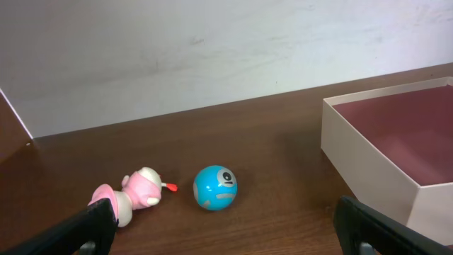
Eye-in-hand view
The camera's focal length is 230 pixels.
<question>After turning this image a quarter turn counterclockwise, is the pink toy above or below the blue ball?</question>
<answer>Below.</answer>
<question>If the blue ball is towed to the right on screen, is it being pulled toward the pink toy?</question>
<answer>No.</answer>
